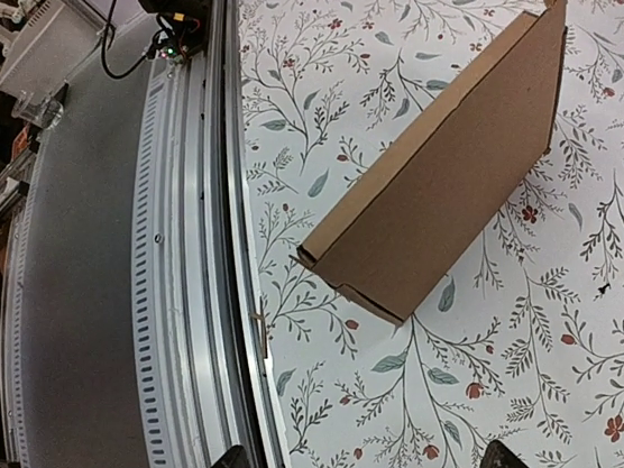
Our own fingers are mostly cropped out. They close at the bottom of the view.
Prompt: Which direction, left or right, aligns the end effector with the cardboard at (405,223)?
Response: right

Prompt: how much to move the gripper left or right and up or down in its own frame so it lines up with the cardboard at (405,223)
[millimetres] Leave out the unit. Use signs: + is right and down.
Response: (21, -29)

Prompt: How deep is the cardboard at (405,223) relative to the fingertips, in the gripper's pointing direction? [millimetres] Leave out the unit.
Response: 114

